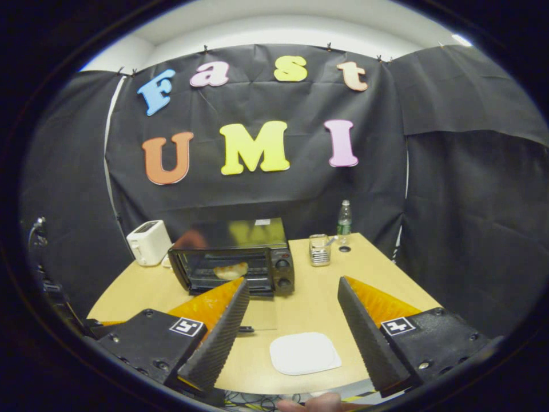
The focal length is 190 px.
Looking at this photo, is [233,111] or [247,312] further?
[233,111]

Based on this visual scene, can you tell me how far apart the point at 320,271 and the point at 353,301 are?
0.539 m

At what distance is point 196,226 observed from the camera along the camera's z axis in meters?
0.622

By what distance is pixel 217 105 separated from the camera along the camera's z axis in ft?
2.723

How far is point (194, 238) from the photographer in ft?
1.690

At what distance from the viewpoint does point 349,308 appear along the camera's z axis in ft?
0.320

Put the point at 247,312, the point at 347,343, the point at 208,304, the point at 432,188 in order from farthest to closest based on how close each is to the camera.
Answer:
1. the point at 432,188
2. the point at 247,312
3. the point at 347,343
4. the point at 208,304

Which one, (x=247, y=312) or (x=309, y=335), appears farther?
(x=247, y=312)

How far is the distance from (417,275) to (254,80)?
1.638 meters

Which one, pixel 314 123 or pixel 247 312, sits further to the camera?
pixel 314 123

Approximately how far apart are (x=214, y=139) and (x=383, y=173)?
989mm

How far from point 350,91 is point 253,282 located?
1.231 m

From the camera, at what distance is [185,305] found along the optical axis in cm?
9.0

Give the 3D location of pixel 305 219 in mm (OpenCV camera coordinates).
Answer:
(166, 83, 981)

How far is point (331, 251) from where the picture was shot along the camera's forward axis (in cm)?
72.5

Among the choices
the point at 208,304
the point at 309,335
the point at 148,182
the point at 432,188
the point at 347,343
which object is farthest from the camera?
the point at 148,182

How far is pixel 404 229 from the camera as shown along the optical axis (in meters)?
0.957

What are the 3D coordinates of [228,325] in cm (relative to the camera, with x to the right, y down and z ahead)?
(-2.9, 7.8, 8.2)

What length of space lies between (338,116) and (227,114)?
62.0 centimetres

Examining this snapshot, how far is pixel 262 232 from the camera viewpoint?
1.837 feet

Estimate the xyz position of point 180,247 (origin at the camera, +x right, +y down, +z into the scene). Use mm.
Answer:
(-260, 126, 443)

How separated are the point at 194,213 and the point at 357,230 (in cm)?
94.9

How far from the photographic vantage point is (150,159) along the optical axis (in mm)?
817
